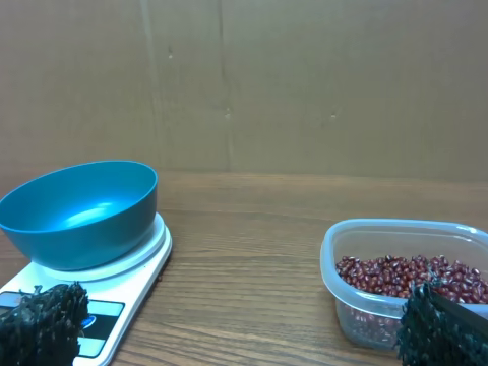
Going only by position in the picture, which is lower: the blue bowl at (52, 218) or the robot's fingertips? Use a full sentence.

The robot's fingertips are lower in the picture.

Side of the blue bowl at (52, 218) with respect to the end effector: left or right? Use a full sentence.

Aligning the TCP with the blue bowl requires a shift to the left.

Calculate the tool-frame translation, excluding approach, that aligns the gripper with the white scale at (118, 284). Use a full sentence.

In the gripper's own frame, pointing the fingers straight at the white scale at (118, 284) calls for a shift of 0.135 m to the left and 0.167 m down.

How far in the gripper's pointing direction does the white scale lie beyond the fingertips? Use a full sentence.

Depth-wise, along the approach, the white scale lies in front of the fingers by 0.194 m.

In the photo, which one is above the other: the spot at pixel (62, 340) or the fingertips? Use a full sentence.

The fingertips appear above the spot at pixel (62, 340) in the photo.

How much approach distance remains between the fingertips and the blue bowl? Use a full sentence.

Looking down the gripper's axis, the fingertips are behind the blue bowl by 0.281 m.

